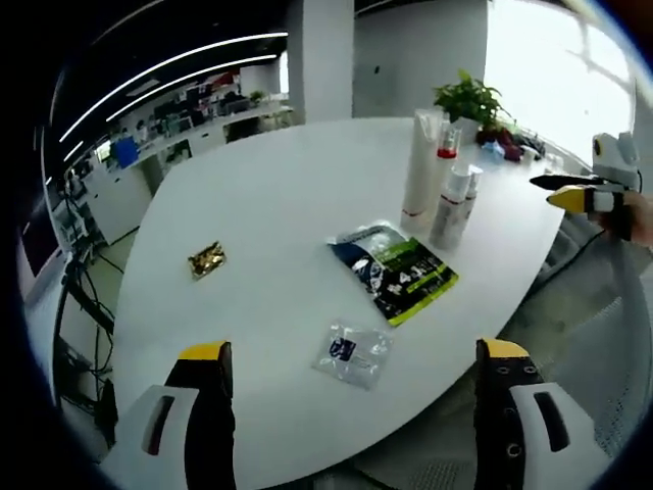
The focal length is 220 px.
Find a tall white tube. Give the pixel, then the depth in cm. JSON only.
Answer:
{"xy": [418, 168], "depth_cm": 25.8}

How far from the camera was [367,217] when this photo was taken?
357 millimetres

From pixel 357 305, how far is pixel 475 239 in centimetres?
23.7

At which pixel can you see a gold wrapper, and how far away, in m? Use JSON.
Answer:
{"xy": [207, 259], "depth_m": 0.288}

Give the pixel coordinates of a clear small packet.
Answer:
[350,354]

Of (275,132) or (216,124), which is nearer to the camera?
(275,132)

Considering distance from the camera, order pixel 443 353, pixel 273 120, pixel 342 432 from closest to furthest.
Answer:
1. pixel 342 432
2. pixel 443 353
3. pixel 273 120

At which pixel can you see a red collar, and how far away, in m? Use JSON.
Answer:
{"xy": [446, 151], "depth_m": 0.265}

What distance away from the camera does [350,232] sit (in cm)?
32.7

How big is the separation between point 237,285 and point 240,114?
2874 millimetres

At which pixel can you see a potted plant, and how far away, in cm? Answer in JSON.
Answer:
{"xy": [469, 100], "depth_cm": 68.6}

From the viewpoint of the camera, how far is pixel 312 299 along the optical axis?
24.3 centimetres

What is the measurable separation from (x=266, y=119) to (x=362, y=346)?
11.742 ft

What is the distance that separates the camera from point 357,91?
9.127 ft

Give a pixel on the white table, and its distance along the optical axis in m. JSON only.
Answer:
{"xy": [275, 194], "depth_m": 0.423}

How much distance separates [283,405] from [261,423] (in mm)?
29

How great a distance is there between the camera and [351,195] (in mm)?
411

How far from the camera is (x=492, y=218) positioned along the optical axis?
36.9cm

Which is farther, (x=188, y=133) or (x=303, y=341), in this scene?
(x=188, y=133)

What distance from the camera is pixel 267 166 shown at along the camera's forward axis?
1.800 feet

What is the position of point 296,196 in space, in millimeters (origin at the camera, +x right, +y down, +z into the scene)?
(-103, -110, 415)

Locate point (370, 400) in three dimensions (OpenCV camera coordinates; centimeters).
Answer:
(2.1, 13.5, 16.1)

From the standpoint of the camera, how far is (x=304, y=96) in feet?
6.94
